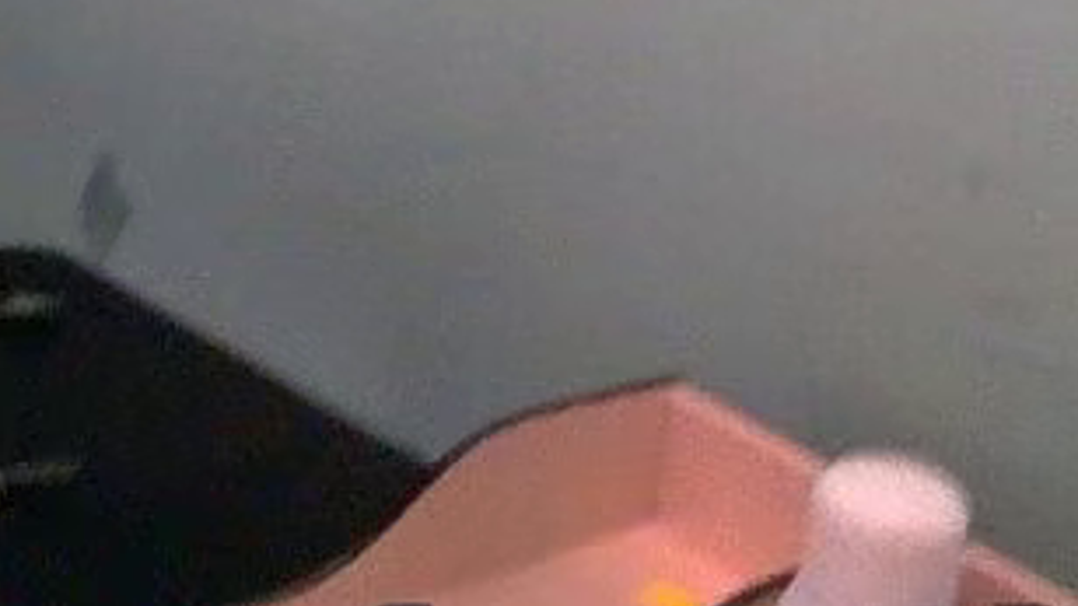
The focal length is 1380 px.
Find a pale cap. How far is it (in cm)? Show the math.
Pixel: (890, 534)
Endpoints: (811, 526), (960, 549)
Span in the image = √((960 − 811)² + (549 − 526)²) = 151 px
Physical span ≈ 3.2 cm
Distance = focal length × physical span / span in the image = 1380 × 3.2 / 151 = 29.2 cm
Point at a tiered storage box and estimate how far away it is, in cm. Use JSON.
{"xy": [589, 558], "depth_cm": 47.2}
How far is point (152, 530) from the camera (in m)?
0.618
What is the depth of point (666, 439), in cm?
48.8
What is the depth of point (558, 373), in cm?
63.4
